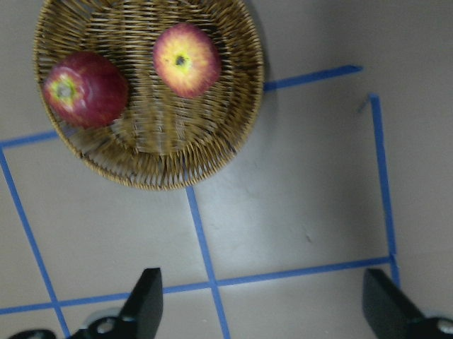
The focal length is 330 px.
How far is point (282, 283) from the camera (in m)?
0.455
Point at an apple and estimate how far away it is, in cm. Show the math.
Pixel: (186, 58)
Edges: (161, 34), (212, 85)
Span in the image = √((212 − 161)² + (85 − 34)²) = 72 px
Physical span ≈ 7.0 cm
Distance from the camera = focal length × physical span / span in the image = 330 × 7.0 / 72 = 32.1 cm
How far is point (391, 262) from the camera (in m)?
0.435
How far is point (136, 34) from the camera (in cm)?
37.6
